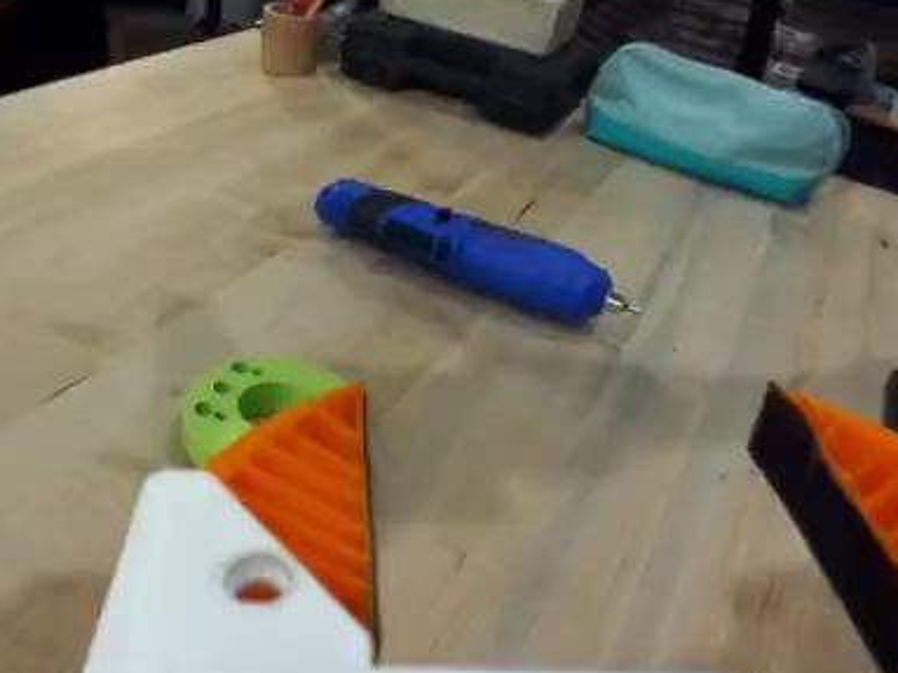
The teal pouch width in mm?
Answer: It's about 97 millimeters across.
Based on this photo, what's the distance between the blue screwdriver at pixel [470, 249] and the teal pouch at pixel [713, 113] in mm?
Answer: About 363 millimeters apart.
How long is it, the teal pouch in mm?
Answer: It's about 227 millimeters long.
